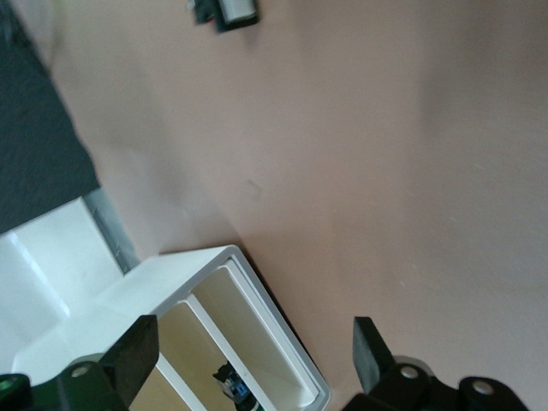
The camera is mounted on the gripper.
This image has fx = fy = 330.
### Is the button at pixel (233, 386) or the spot at pixel (356, 99) the nearer one? Reply in plain English.
The nearer to the camera, of the button at pixel (233, 386) and the spot at pixel (356, 99), is the spot at pixel (356, 99).

### Am I right that the spot at pixel (368, 351) is closer to the camera than the spot at pixel (189, 388), or not? Yes or no?
Yes

### Is the spot at pixel (15, 25) nearer the camera than the spot at pixel (49, 18), or is it the reverse? Reply in plain English.
Between the spot at pixel (15, 25) and the spot at pixel (49, 18), the one that comes first in depth is the spot at pixel (49, 18).

### I'd like the distance from the camera to the spot at pixel (447, 91). In centimeters, please. Reply in plain English.
Measured from the camera, the spot at pixel (447, 91) is 18.7 cm away.

### How far off is the spot at pixel (297, 154) from whoever took this picture, in centimeters? Reply in plain English.
The range from the camera to the spot at pixel (297, 154) is 29.2 cm.

### For the log: distance between the spot at pixel (297, 154) and the spot at pixel (356, 99), in centimeters? Reply in plain English.
The vector from the spot at pixel (297, 154) to the spot at pixel (356, 99) has a length of 7.9 cm.

### Calculate the distance from the spot at pixel (447, 91) to the button at pixel (233, 386). In centimeters, please. Reply in plain English.
The 3D distance between the spot at pixel (447, 91) and the button at pixel (233, 386) comes to 40.1 cm.

